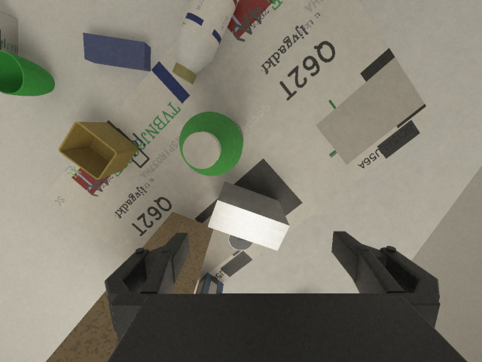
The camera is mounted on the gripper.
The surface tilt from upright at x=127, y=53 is 90 deg.
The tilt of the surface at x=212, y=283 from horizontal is 90 deg.
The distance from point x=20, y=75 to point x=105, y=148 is 6in.
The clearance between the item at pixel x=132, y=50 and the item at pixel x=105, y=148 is 3in.
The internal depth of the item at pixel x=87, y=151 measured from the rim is 2in.
